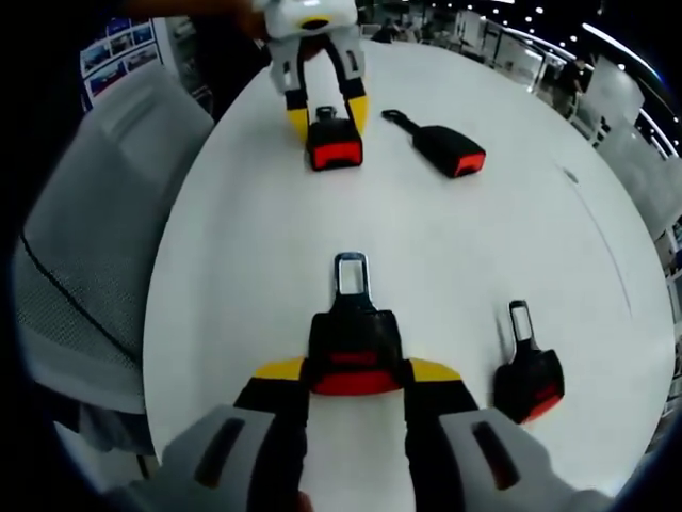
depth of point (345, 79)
I'd estimate 17.4cm.
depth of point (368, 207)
I'd estimate 18.0cm.
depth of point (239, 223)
I'd estimate 17.7cm.
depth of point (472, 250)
I'd estimate 15.9cm.
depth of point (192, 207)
I'd estimate 19.2cm.
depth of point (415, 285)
I'd estimate 14.7cm.
